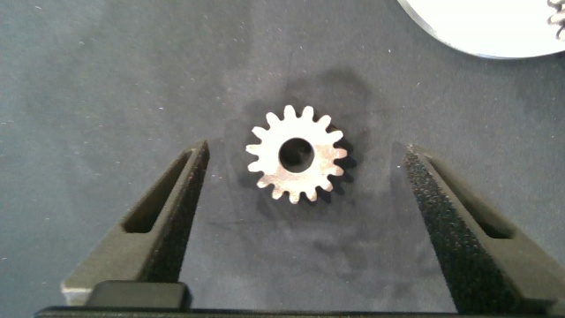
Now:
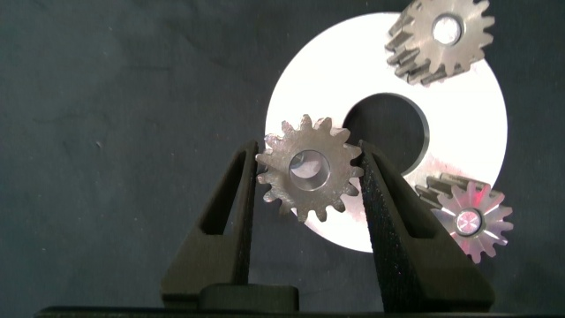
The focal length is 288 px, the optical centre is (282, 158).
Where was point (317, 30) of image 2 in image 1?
out of view
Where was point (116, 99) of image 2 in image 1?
out of view
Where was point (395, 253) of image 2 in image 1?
on the gripper
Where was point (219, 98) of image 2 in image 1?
out of view
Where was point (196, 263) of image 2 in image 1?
on the gripper
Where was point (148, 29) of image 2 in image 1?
out of view
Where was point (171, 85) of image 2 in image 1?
out of view
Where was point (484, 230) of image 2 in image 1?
out of view
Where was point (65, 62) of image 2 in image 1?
out of view
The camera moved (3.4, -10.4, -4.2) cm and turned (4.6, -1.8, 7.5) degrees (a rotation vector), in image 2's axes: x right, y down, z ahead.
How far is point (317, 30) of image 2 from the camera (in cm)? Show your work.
Match in image 1: out of view, so can't triangulate
Depth: about 17.3 cm
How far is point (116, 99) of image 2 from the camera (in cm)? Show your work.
Match in image 1: out of view, so can't triangulate
Depth: about 17.8 cm
